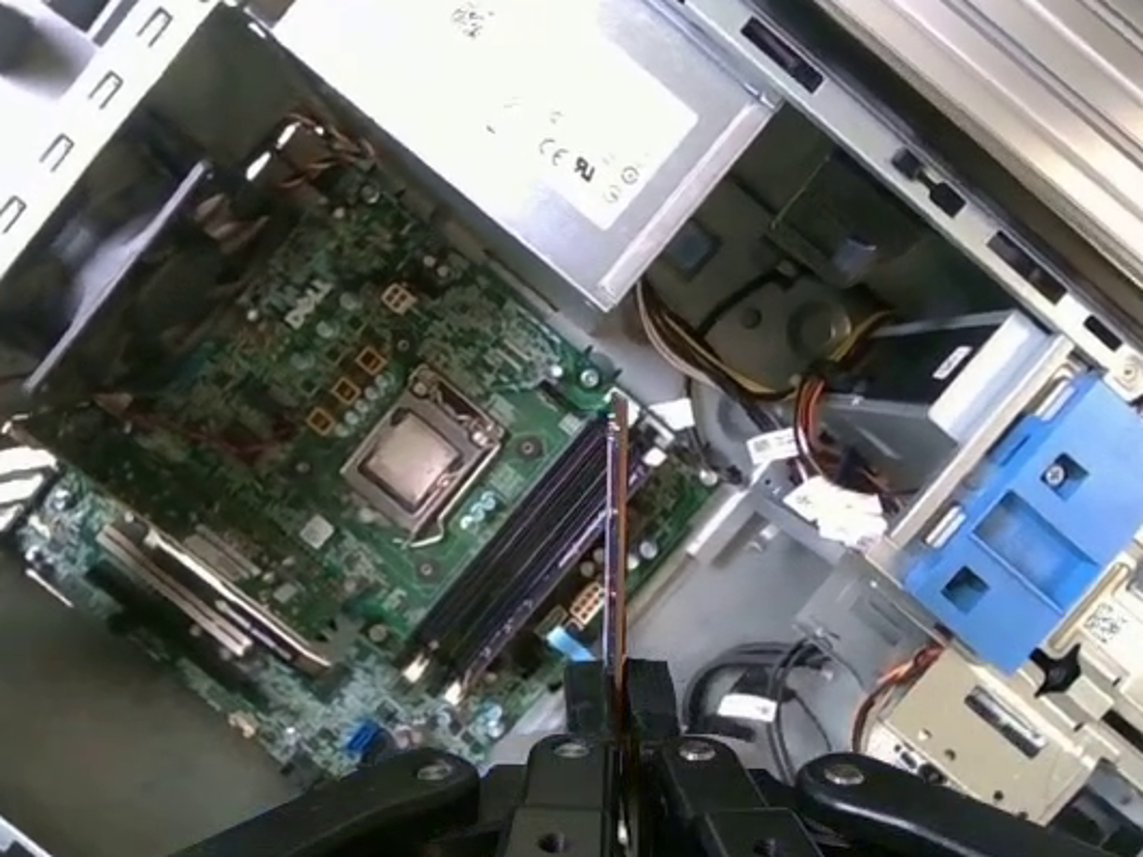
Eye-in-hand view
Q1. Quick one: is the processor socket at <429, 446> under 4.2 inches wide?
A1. Yes.

